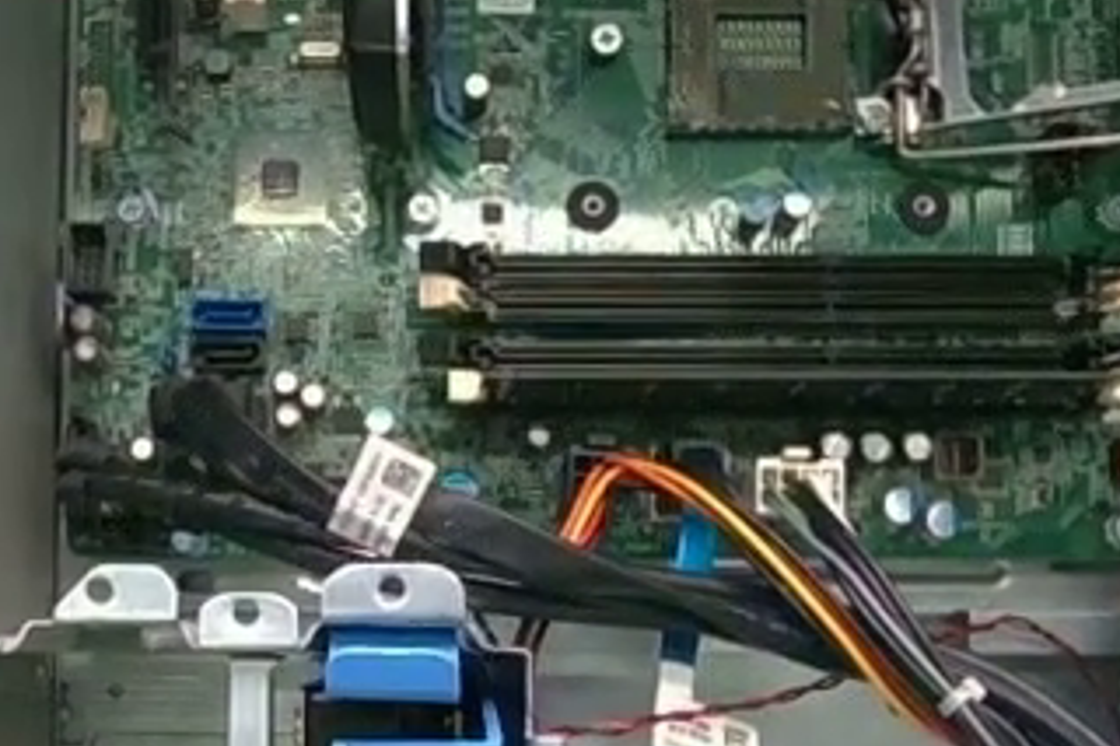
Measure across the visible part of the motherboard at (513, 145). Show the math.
Actual span: about 22.1 cm
Edge pixels: (75, 145), (1076, 145)
Apparent span = 1076 - 75 = 1001 px
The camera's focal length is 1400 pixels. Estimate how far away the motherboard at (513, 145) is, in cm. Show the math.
Depth = focal length * actual span / apparent span = 1400 * 22.1 / 1001 = 30.9 cm
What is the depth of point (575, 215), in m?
0.315
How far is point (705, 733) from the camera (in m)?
0.264
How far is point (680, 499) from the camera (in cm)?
27.4
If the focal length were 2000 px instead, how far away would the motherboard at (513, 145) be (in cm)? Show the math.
Depth = focal length * actual span / apparent span = 2000 * 22.1 / 1001 = 44.2 cm
